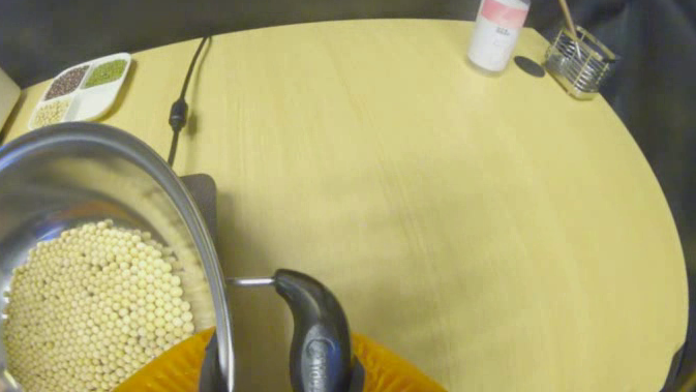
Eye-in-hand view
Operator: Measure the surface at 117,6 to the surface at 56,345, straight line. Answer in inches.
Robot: 19.5 inches.
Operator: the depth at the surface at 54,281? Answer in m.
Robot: 0.174 meters.
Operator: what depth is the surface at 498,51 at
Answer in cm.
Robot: 37.3 centimeters.
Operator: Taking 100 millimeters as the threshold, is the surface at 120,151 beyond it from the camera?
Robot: Yes.
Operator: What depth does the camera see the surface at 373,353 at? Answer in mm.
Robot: 124 millimeters.
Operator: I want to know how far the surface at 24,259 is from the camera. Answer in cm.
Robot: 17.3 centimeters.
